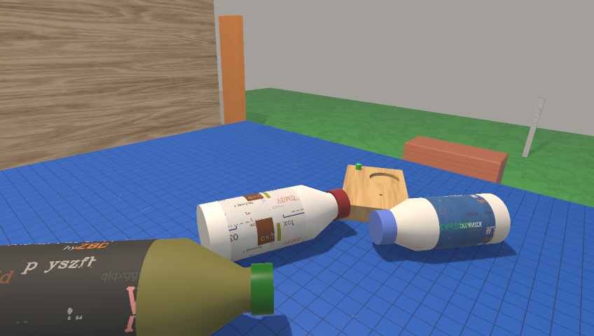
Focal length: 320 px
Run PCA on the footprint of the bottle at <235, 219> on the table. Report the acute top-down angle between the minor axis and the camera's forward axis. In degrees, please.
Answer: About 28 degrees.
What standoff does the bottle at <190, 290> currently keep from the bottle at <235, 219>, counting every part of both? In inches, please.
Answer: About 0.7 inches.
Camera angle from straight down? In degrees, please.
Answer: About 69 degrees.
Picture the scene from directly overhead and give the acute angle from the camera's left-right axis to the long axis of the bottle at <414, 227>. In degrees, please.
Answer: About 11 degrees.
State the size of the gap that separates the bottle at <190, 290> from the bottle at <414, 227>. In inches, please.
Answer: About 4.2 inches.
